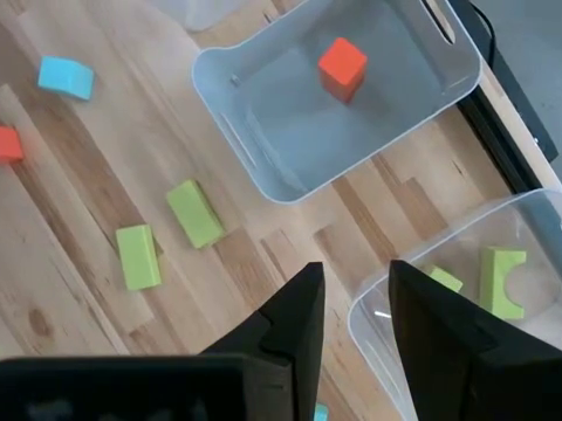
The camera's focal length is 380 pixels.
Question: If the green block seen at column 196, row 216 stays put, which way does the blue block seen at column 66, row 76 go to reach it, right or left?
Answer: right

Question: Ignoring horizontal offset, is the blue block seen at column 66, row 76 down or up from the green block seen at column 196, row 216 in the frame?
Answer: up

